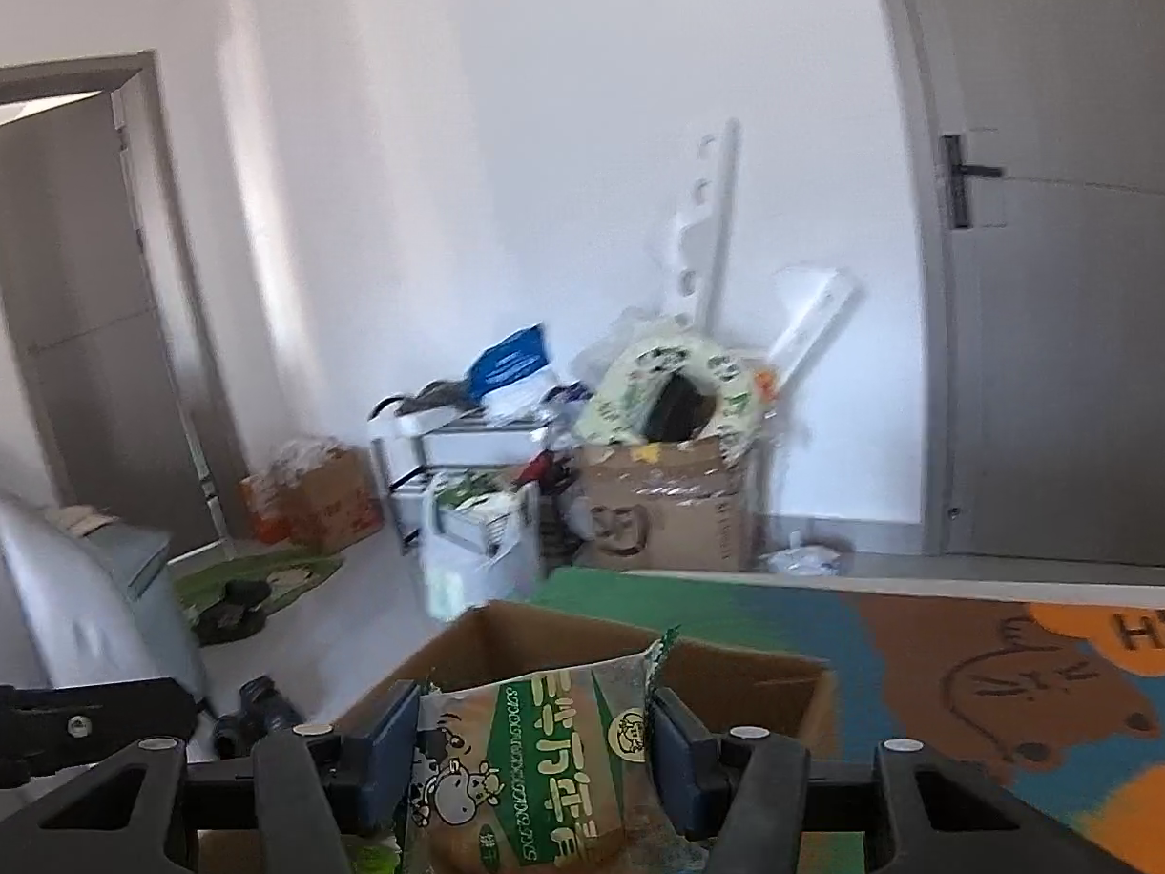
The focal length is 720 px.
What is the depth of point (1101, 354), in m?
1.33
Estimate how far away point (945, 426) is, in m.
1.63
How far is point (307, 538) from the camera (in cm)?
258.4
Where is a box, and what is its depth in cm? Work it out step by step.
Position in the image: (331, 509)
Edges: (315, 467), (346, 546)
Size in pixels = sqrt((346 - 315)^2 + (546 - 467)^2) = 85 px
True size ≈ 30.9 cm
Distance = focal length * true size / size in pixels = 720 * 30.9 / 85 = 261.7 cm
